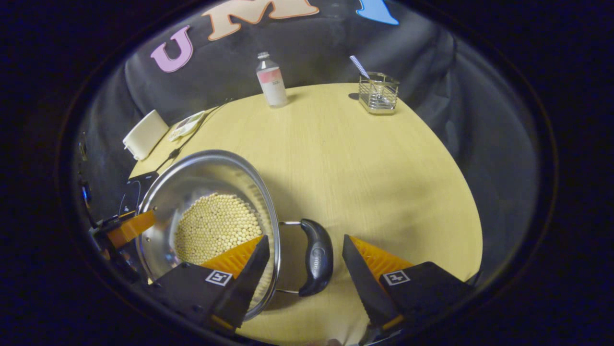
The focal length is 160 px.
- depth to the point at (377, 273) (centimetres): 7.5
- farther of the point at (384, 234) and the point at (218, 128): point at (218, 128)
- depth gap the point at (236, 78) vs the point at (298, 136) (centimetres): 13.0
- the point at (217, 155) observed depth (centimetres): 19.0
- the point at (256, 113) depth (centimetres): 39.8
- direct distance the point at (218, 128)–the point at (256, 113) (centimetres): 12.6
